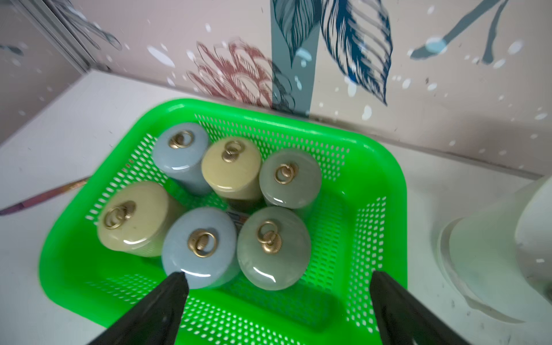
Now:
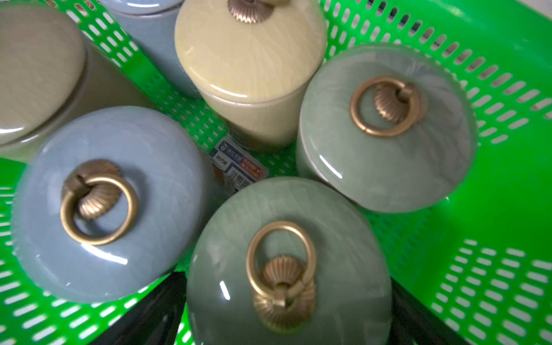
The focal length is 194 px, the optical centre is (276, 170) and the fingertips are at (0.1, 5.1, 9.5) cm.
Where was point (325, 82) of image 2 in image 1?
[265, 170]
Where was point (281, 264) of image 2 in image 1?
[267, 233]
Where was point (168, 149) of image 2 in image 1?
[218, 216]
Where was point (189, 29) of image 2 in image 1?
[208, 170]
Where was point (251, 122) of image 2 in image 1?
[241, 195]
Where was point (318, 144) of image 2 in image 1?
[270, 193]
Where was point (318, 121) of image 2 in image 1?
[267, 185]
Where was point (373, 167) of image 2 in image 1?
[289, 193]
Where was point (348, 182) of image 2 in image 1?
[284, 202]
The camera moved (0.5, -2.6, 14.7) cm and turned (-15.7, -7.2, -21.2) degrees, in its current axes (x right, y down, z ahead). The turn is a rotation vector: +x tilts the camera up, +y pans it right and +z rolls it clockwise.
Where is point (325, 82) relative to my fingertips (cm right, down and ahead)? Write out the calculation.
Match in image 1: (265, 170)
Lens distortion: small, but non-square pixels can throw off triangulation
Depth by eye: about 9.2 cm
Right of the camera: about 2.3 cm
Down from the camera: about -3.9 cm
From the fingertips = (right, down, depth) - fingertips = (2.3, -3.9, 9.2) - (0.1, 5.1, 9.5) = (2.2, -9.0, -0.3) cm
Would closing now pinch that exact spot? no
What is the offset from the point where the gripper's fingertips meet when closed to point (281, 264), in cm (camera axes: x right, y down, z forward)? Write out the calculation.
Match in image 1: (267, 233)
Lens distortion: small, but non-square pixels can throw off triangulation
Depth by eye: about 6.6 cm
Right of the camera: about 0.2 cm
Down from the camera: about 3.0 cm
From the fingertips = (right, down, depth) - fingertips = (0.2, 3.0, 6.6) - (0.1, 5.1, 9.5) = (0.1, -2.1, -2.9) cm
Would closing now pinch that exact spot? no
